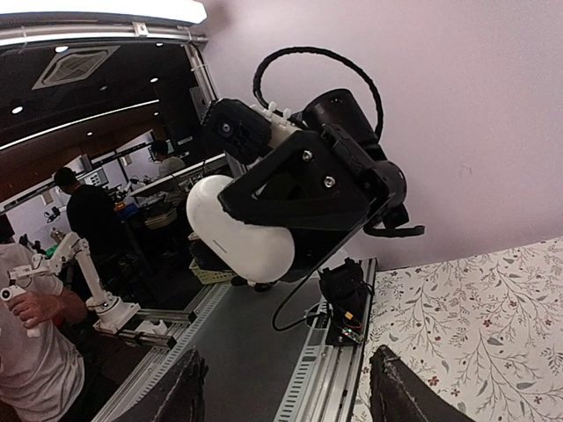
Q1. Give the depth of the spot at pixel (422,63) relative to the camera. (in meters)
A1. 0.572 m

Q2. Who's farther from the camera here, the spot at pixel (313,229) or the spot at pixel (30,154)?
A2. the spot at pixel (30,154)

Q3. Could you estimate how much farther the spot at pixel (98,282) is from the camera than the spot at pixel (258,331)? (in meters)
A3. 0.139 m

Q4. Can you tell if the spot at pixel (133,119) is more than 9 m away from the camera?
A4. no

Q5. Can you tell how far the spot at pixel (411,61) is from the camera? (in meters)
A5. 0.579 m

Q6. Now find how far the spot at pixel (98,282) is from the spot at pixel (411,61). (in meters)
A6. 1.087 m

